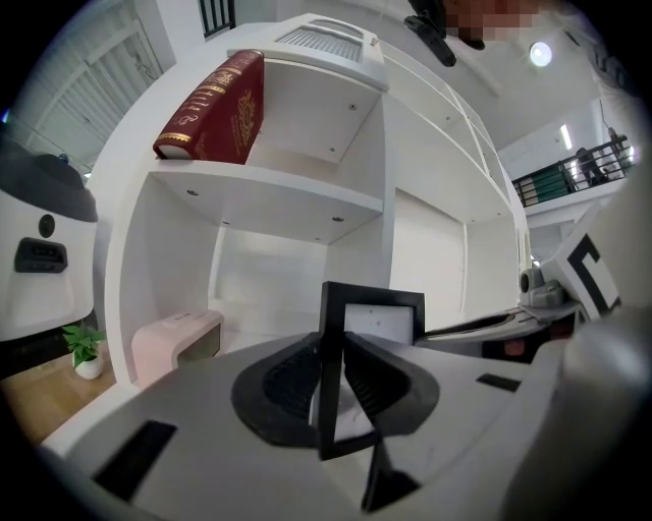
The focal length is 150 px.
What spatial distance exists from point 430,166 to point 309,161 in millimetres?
348

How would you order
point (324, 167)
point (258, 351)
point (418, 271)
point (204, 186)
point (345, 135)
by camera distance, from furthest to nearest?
point (418, 271)
point (324, 167)
point (345, 135)
point (204, 186)
point (258, 351)

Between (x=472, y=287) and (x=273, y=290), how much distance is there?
0.821 m

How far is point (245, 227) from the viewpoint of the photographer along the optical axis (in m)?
0.284

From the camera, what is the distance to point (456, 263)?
1.934 ft

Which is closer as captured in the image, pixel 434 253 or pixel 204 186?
pixel 204 186

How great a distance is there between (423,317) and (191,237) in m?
0.340

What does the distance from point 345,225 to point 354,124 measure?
24.3cm

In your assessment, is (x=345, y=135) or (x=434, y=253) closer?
(x=345, y=135)

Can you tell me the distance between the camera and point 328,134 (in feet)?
0.972

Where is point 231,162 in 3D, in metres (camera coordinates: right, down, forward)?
(-0.150, -0.150, 0.188)

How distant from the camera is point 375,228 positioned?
167 millimetres

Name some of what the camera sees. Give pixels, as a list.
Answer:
- dark red hardback book [213, 107]
- pale pink rounded box [178, 340]

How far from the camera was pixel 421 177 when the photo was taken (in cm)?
40.0

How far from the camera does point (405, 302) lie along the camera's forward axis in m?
0.139

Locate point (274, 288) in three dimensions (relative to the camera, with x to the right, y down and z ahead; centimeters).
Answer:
(-13.5, 7.0, 35.9)

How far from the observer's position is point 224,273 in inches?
13.36

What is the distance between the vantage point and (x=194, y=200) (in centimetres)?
16.3
